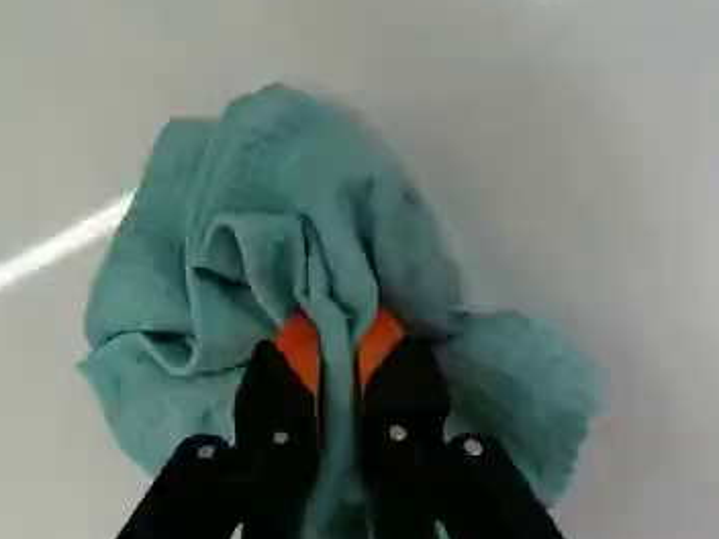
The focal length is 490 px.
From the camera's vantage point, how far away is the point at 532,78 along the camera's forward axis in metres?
0.19

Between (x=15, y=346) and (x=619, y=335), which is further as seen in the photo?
(x=15, y=346)

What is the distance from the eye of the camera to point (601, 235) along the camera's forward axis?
0.19 meters

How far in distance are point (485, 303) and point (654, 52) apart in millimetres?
115

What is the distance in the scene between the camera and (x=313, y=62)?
21.1 centimetres

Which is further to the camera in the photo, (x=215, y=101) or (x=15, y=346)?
(x=15, y=346)

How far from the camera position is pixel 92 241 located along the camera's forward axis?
23.9 centimetres

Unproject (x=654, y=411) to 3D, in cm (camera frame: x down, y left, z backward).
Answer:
(5.3, -11.0, -19.2)

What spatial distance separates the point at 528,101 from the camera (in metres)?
0.19

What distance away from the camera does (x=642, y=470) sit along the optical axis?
0.635 feet

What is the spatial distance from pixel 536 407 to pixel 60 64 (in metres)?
0.27

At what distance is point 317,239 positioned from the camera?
154 mm

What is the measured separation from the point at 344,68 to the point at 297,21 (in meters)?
0.03

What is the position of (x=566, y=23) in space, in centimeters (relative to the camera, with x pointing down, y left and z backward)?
(-9.7, -8.1, -19.0)

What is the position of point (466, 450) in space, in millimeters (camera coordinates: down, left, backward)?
(45, -27, -128)

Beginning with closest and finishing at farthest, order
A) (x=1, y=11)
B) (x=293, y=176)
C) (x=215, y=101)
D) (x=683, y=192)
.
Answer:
1. (x=293, y=176)
2. (x=683, y=192)
3. (x=215, y=101)
4. (x=1, y=11)

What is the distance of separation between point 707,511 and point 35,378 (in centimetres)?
30.5

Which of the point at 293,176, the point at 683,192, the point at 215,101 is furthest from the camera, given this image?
the point at 215,101

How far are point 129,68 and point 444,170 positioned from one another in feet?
0.53

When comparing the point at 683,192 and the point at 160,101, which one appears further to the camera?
the point at 160,101

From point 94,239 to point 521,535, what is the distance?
22.4cm

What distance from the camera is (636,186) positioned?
0.617ft

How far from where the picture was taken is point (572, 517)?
0.20 meters
